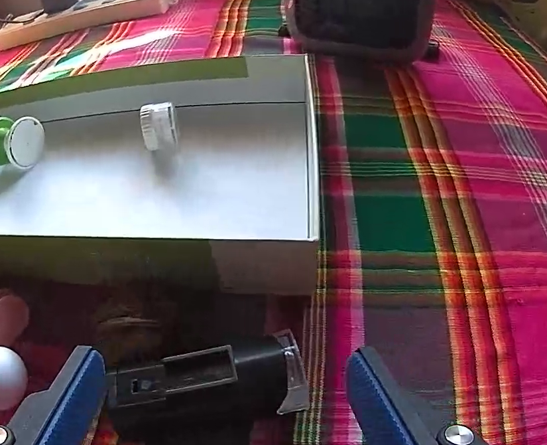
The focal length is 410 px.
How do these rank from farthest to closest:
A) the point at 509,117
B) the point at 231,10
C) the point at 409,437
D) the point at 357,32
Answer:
the point at 231,10
the point at 357,32
the point at 509,117
the point at 409,437

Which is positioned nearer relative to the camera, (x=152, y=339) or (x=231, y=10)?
(x=152, y=339)

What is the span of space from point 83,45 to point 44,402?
417 mm

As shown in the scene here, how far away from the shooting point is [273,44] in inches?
13.08

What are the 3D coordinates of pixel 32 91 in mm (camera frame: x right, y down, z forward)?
(-174, -100, 252)

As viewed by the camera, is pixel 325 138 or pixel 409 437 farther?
pixel 325 138

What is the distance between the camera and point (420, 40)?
27.3 centimetres

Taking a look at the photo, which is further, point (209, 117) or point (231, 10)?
point (231, 10)

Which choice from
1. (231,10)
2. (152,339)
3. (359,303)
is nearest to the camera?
(152,339)

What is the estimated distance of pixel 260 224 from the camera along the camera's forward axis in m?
0.190

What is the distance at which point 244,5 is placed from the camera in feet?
1.386

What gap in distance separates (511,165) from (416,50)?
11.8cm

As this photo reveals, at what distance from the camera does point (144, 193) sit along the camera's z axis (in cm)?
20.9

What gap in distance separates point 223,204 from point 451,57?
260 millimetres

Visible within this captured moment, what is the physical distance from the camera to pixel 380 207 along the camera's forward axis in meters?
0.198

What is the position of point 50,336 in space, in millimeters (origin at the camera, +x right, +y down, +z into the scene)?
(-96, 49, 154)

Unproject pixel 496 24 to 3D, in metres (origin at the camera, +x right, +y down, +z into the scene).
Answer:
(0.278, -0.242, 0.403)

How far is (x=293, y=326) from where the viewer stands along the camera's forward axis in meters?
0.156

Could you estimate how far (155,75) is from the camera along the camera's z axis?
9.63 inches

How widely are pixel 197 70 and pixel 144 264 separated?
0.477 ft

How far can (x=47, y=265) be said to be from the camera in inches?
6.28

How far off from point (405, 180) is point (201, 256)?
12.1 cm

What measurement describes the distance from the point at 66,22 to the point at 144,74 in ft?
0.957
